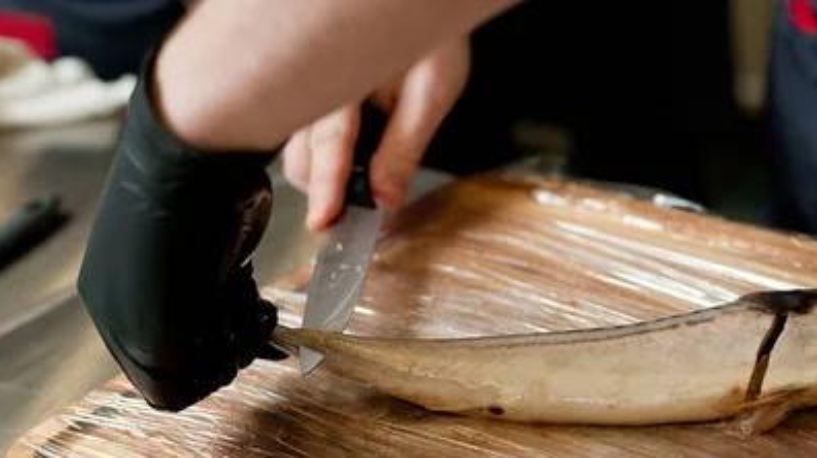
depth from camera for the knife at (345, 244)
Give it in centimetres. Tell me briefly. Along the camera's viewing axis, the knife at (345, 244) is 101.6 centimetres out.
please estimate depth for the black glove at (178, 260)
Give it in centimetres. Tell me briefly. The estimated depth of the black glove at (178, 260) from the camera is 82.3 centimetres.
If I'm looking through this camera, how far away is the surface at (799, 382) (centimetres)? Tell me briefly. Relative to the camera, the surface at (799, 382) sits at a depth of 85.7 centimetres.
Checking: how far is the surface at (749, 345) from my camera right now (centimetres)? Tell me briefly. From where the picture was taken, the surface at (749, 345) is about 86.2 centimetres away.
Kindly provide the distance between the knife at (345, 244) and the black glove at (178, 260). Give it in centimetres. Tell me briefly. The distance of the knife at (345, 244) from the black glove at (178, 260) is about 20.1 centimetres.
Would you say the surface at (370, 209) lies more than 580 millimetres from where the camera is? yes
